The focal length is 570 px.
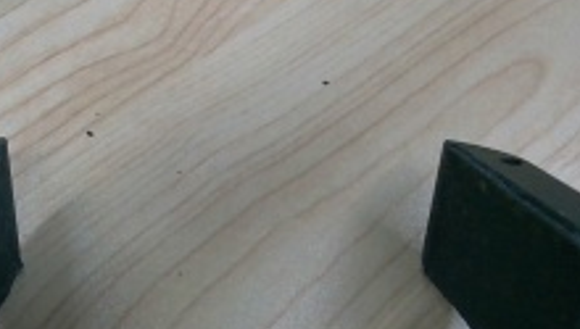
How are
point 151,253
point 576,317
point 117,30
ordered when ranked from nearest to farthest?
point 576,317, point 151,253, point 117,30

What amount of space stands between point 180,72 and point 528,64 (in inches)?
2.99

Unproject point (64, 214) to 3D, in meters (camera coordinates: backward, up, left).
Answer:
(-0.102, -0.009, 0.042)

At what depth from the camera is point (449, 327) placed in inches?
4.16

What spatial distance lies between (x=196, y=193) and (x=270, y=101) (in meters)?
0.03

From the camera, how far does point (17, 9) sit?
0.395 feet

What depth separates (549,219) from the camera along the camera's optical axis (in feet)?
0.24

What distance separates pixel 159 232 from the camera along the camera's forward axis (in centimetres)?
10.4

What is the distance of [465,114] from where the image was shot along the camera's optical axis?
0.420 ft

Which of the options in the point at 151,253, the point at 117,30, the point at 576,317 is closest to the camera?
the point at 576,317

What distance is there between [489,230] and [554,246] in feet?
0.04

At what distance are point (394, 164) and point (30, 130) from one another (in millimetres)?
73

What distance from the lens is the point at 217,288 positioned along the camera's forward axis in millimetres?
101

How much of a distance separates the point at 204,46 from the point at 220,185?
0.110 feet

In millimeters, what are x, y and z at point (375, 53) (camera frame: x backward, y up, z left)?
(-131, 24, -18)

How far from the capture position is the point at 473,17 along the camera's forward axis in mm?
141

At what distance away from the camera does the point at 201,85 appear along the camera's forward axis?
0.393 ft

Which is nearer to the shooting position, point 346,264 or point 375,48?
point 346,264

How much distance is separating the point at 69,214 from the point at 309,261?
4.5 cm

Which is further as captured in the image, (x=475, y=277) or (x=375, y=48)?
(x=375, y=48)

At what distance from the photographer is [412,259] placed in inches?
4.35

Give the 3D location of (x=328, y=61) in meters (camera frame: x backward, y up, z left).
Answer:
(-0.128, 0.022, -0.008)

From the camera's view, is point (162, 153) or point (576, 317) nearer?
point (576, 317)
